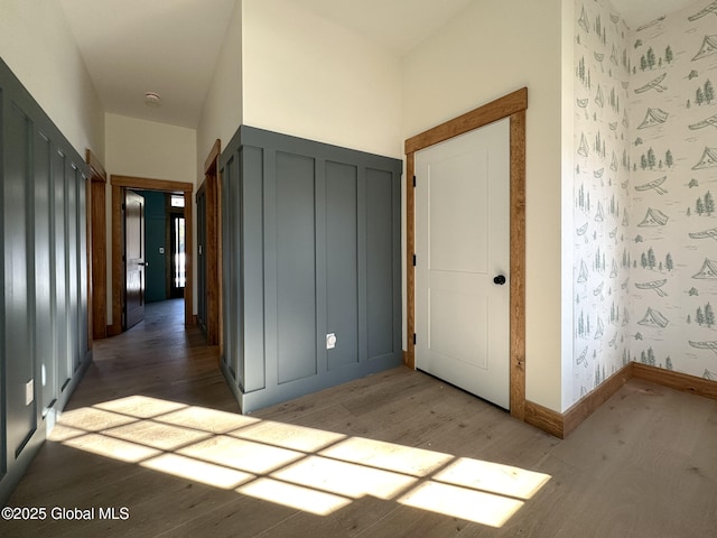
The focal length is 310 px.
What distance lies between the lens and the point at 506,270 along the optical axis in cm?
207

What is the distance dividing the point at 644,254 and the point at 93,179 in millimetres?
5755

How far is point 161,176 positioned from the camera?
4.35 meters

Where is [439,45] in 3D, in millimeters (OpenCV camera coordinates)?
(660, -1817, 2521)

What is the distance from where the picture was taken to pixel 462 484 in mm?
1441

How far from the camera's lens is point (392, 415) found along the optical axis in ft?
6.77

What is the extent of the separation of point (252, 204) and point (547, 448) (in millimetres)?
2301

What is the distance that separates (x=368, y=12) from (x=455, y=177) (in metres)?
1.42

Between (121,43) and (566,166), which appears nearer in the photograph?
(566,166)

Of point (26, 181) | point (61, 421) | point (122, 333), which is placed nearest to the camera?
point (26, 181)

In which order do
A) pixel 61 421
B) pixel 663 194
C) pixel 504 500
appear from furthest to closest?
pixel 663 194 → pixel 61 421 → pixel 504 500

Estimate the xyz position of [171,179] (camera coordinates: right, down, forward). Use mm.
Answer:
(-2648, -1264, 4402)

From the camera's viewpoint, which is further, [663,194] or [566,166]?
[663,194]

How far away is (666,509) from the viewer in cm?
129

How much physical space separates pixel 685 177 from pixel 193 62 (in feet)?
14.2

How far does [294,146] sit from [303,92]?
43 cm

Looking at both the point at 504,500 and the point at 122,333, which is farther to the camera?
the point at 122,333

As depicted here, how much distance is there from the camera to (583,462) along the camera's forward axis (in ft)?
5.21

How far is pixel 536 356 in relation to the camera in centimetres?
193

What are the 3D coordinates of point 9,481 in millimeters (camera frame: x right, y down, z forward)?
(-1540, 937, 1368)

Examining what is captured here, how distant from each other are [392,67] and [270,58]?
1.21m

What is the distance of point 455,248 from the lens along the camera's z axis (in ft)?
7.98

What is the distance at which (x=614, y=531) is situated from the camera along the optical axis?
3.90ft
